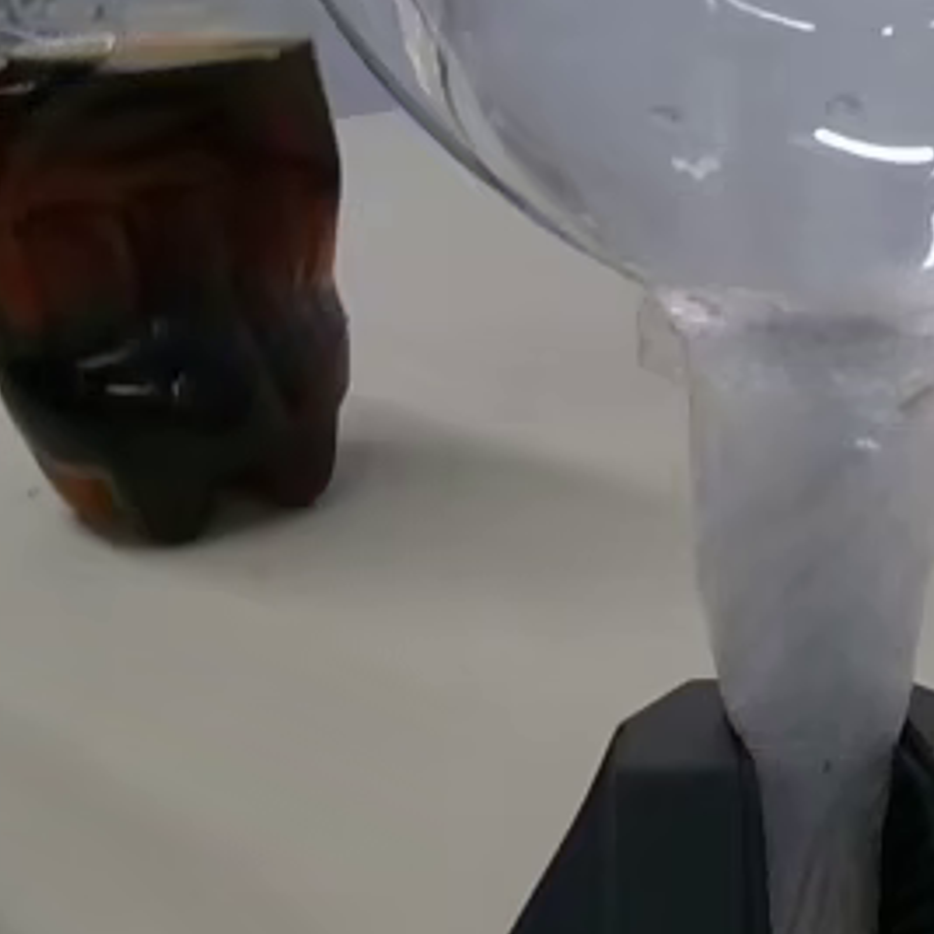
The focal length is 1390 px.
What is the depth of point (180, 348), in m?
0.275
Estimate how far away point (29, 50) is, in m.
0.241
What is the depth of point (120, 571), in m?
0.303
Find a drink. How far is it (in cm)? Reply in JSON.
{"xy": [138, 204], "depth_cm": 26.0}
